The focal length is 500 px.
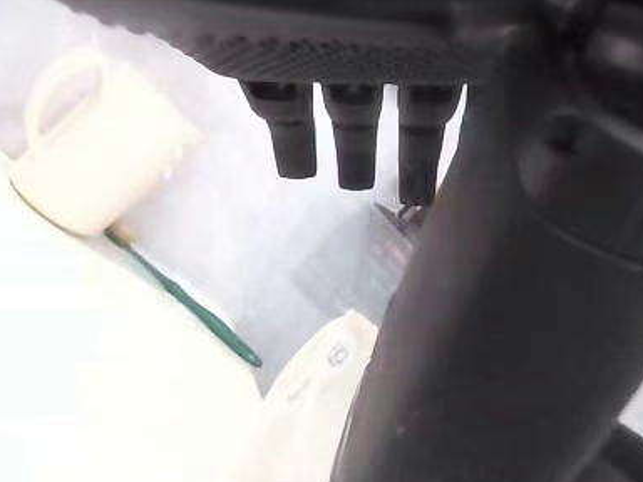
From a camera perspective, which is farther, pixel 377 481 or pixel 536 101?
pixel 377 481

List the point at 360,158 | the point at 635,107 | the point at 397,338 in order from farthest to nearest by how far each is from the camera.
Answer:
the point at 360,158 > the point at 397,338 > the point at 635,107

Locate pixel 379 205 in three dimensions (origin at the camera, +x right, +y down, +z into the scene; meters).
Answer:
(0.067, -0.041, 0.573)

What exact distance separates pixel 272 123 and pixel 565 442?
114 millimetres

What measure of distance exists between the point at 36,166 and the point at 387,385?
396 mm

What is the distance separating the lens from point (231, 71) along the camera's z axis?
0.215ft

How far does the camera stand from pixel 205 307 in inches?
20.35

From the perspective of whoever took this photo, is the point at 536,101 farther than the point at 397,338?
No

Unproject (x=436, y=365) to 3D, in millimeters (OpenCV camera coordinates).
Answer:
(15, 16, 63)

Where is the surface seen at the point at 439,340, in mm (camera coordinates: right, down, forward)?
(15, 12, 61)

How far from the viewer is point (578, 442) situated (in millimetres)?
60

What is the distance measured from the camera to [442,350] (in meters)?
0.061

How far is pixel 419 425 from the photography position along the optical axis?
2.69 inches

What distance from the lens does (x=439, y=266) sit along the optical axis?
60 millimetres

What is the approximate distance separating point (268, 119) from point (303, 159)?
18mm

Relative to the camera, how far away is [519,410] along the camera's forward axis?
2.33 inches

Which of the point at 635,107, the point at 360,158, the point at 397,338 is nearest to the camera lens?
the point at 635,107

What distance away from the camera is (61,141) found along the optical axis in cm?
39.7

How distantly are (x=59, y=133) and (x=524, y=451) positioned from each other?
408 mm

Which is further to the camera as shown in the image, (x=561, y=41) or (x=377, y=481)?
(x=377, y=481)

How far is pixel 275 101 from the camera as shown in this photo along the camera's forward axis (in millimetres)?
134

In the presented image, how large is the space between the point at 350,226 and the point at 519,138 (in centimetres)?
52.1
